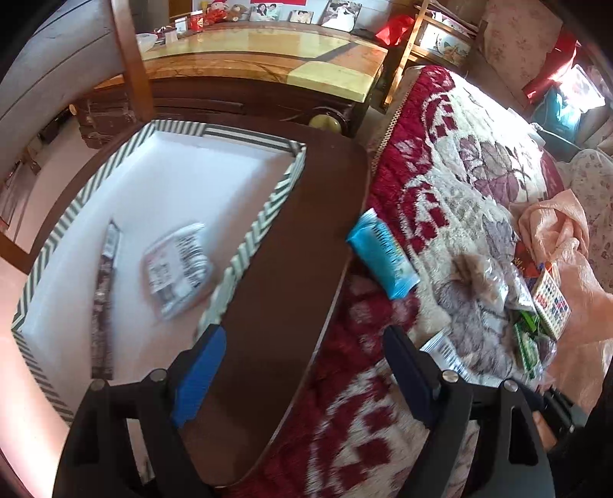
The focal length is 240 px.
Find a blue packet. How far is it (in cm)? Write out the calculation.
Position in the image: (382, 257)
Endpoints: (367, 267), (398, 244)
Size in pixels = sqrt((398 - 367)**2 + (267 - 244)**2) = 39 px
True size ~ 3.4 cm
Distance = focal length * true size / size in pixels = 240 * 3.4 / 39 = 20.9 cm
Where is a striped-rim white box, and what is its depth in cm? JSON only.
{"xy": [264, 215], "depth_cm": 17.5}
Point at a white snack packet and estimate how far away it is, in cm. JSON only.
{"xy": [176, 268], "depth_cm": 15.7}
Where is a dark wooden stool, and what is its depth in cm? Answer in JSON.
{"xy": [299, 268], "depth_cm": 19.7}
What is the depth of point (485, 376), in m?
0.175
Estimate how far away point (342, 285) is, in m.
0.199
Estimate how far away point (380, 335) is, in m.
0.190
